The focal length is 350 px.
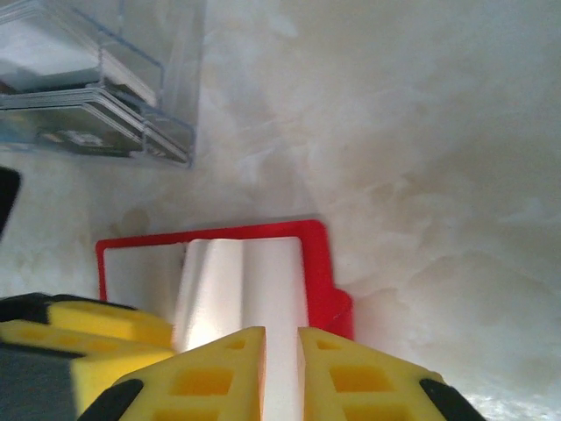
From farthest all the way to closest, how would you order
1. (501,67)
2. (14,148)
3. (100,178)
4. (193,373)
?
(14,148) > (100,178) > (501,67) > (193,373)

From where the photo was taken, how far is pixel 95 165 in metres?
0.225

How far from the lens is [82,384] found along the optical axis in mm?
107

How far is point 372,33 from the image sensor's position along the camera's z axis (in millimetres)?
132

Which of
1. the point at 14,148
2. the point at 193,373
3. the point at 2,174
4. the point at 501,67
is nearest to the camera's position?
the point at 193,373

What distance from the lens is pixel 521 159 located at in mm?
110

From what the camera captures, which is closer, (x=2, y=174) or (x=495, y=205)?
(x=495, y=205)

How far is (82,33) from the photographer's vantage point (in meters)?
0.126

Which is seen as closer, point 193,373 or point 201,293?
point 193,373

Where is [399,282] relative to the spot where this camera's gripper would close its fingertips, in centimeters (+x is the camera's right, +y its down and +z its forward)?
(4.5, -0.9, 3.8)

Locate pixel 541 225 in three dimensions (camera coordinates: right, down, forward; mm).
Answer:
(83, 4, 109)

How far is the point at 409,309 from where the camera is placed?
130 millimetres

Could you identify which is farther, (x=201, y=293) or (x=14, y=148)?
(x=14, y=148)

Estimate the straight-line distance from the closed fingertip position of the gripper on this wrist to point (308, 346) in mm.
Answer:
17

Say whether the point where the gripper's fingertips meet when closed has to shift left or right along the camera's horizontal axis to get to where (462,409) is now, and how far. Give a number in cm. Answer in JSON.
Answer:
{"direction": "right", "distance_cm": 2.9}

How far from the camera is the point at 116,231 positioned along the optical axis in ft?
0.715

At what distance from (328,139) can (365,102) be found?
0.021 m

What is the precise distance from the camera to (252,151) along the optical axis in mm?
163

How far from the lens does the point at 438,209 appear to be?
12.4 centimetres

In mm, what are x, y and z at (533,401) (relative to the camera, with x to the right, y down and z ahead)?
(83, 61, 112)

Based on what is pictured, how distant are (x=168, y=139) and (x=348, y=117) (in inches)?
3.37

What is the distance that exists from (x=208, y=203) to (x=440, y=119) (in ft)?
0.372

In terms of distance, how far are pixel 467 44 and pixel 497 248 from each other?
70mm

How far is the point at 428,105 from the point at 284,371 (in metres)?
0.120

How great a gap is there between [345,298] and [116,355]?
0.088 metres

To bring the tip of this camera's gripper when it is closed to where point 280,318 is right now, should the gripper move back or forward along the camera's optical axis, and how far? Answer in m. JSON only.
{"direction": "forward", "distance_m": 0.055}

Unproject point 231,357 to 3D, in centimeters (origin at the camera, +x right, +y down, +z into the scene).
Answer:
(-1.0, 3.0, 7.3)
